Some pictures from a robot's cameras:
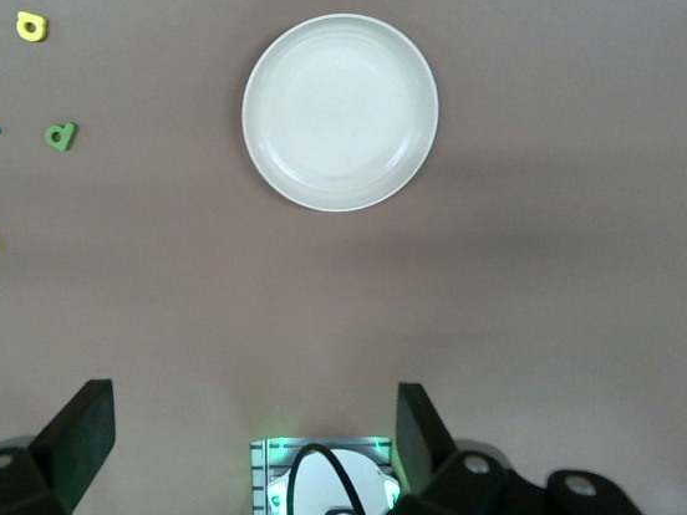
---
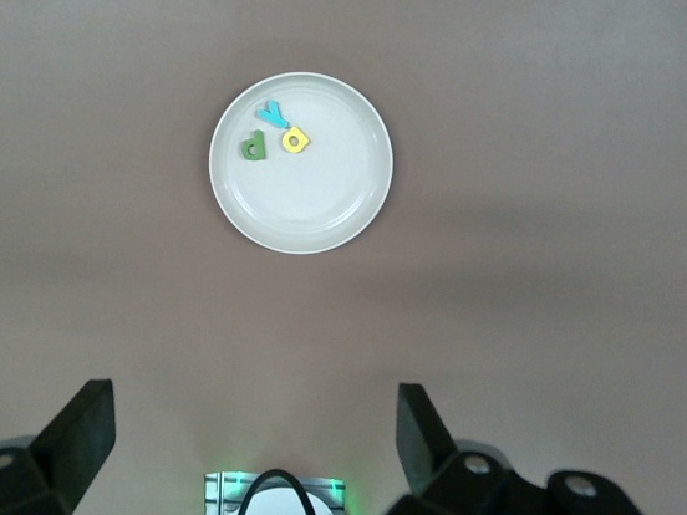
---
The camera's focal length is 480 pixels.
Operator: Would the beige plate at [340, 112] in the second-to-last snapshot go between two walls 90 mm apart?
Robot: no
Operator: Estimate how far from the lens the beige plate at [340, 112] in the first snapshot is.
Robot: The beige plate at [340, 112] in the first snapshot sits about 505 mm away.
